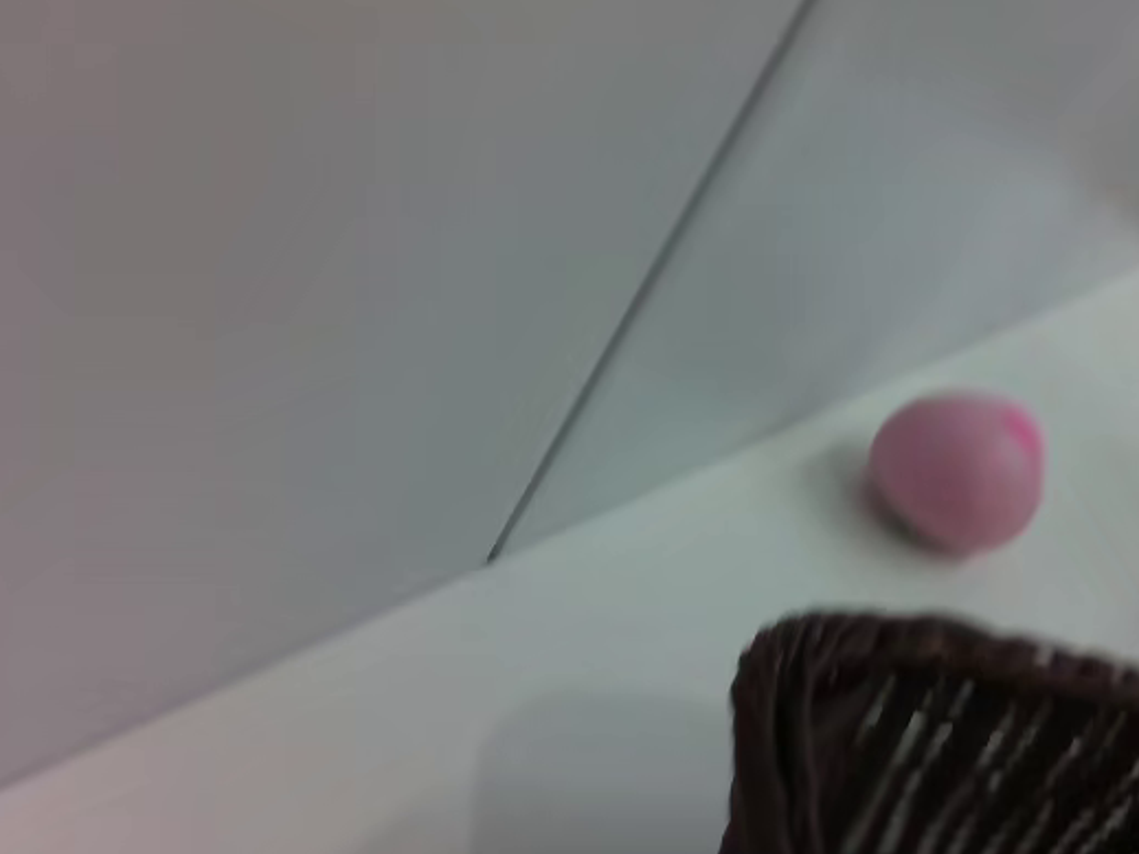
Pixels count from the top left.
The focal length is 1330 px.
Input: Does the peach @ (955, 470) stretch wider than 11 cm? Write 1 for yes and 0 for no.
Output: 0
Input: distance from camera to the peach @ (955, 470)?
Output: Maybe 49.2 cm.
